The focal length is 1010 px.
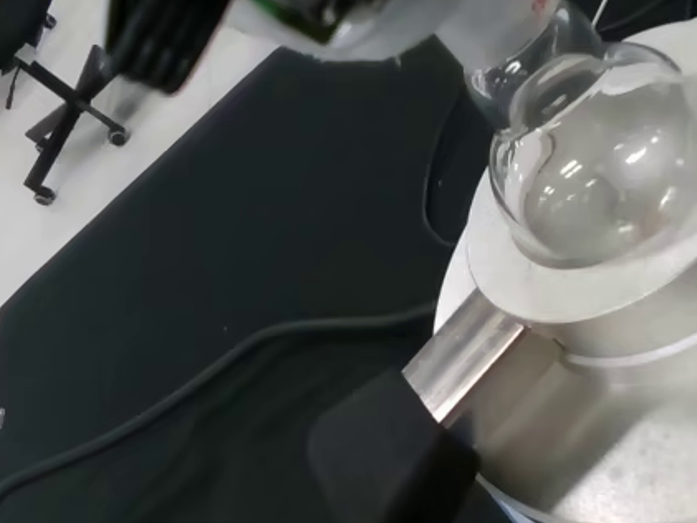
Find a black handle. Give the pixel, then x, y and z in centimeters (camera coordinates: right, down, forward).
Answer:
[391,467], at (0.9, 4.4, 21.3)

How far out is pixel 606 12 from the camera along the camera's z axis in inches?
18.11

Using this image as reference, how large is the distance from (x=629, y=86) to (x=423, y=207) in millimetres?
280

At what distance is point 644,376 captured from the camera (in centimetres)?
20.6

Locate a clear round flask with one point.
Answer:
(605, 151)

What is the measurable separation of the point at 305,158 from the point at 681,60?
1.261 ft

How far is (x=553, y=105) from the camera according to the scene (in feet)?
0.654

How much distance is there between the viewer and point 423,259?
0.452m

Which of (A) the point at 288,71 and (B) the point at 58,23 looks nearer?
(A) the point at 288,71

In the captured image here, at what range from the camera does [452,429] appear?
216 mm

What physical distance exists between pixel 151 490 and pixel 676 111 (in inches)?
14.39

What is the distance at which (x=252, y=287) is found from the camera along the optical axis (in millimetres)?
541

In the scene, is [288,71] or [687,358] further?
[288,71]

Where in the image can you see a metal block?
(671, 383)

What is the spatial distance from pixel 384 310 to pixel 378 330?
1.2cm

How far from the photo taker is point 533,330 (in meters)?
0.214

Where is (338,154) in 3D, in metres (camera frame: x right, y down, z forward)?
(-0.005, -0.059, 0.562)

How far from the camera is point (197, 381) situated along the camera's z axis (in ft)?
1.707

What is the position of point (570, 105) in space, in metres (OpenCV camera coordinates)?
(0.044, -0.031, 0.198)

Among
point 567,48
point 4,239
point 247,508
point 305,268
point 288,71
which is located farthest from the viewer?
point 4,239
